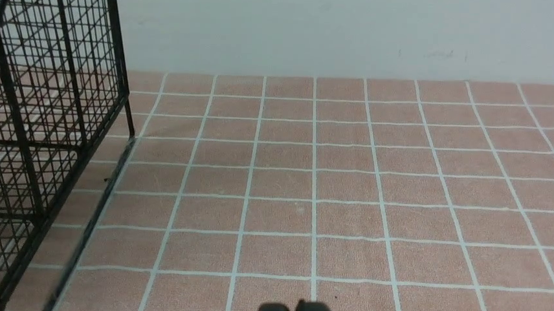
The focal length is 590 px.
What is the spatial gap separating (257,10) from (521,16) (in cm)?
24.5

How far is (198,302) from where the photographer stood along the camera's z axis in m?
0.34

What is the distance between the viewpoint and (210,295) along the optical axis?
1.142ft

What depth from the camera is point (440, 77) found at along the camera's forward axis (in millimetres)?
597

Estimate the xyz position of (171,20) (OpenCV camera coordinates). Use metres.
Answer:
(-0.101, -0.130, 0.576)

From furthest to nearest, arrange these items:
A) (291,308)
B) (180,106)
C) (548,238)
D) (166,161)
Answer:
(180,106), (166,161), (548,238), (291,308)

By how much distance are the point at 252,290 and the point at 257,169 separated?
133 millimetres

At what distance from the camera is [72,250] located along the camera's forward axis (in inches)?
15.04

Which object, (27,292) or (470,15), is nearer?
(27,292)

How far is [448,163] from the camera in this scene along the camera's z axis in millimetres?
472

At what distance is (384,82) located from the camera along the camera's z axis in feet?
1.96

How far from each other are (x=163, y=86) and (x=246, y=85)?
8.3 centimetres

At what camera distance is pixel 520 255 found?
38.0 cm

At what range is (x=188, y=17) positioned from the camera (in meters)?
0.57

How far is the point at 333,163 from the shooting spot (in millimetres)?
472

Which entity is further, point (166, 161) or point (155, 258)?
point (166, 161)

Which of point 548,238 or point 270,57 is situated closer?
point 548,238

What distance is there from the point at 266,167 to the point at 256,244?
0.307 ft

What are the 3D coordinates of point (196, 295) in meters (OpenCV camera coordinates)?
(-0.048, 0.084, 0.348)

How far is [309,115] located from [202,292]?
236 millimetres

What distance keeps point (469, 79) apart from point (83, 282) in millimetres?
422

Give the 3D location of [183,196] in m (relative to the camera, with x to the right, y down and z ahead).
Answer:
(-0.069, 0.030, 0.433)

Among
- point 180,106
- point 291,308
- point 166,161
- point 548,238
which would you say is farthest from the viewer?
point 180,106
